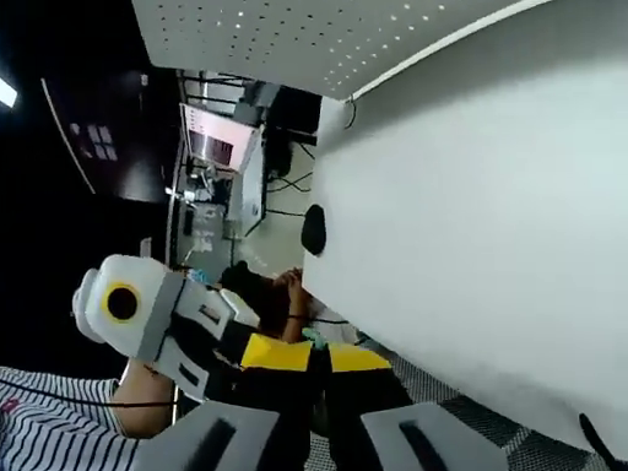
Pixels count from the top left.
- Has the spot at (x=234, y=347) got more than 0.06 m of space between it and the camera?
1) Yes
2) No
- 1
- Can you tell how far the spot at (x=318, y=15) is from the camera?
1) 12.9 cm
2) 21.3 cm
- 2
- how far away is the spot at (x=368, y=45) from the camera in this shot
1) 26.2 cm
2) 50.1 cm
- 1
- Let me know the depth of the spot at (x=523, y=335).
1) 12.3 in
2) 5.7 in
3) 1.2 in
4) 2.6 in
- 2
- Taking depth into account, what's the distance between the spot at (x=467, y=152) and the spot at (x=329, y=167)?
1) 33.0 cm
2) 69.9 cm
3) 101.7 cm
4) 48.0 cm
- 1
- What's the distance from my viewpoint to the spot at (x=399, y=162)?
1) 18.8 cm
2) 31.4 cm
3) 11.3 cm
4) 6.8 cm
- 2
